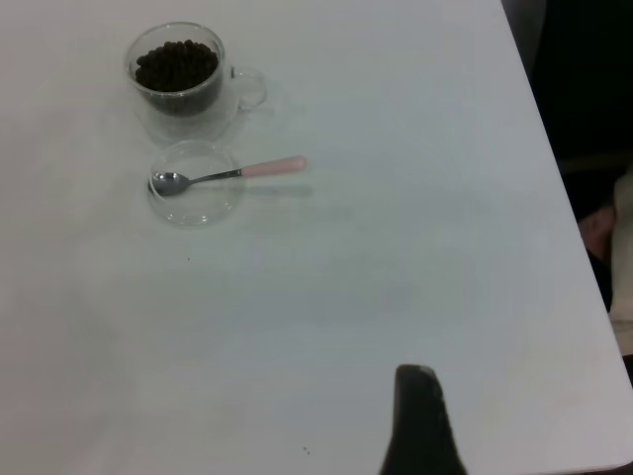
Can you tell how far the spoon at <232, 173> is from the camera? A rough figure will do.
0.55 m
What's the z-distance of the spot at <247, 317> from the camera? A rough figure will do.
0.49 m
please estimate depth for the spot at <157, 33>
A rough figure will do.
0.55 m
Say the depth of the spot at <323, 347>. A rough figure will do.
0.48 m
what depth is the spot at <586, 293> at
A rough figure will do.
0.50 m
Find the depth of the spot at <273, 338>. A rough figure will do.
0.48 m
